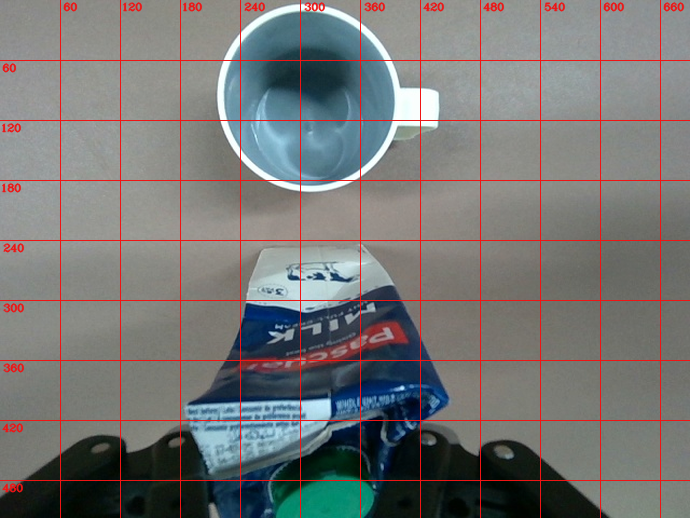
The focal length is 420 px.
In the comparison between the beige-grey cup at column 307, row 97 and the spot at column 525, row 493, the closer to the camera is the spot at column 525, row 493.
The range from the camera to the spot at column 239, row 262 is 289 mm.
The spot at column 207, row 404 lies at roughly 104 mm from the camera.
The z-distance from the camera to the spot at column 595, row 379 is 331 mm.
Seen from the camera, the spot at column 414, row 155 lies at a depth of 284 mm.
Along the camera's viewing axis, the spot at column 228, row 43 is 260 mm out.
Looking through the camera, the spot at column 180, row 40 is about 258 mm away.
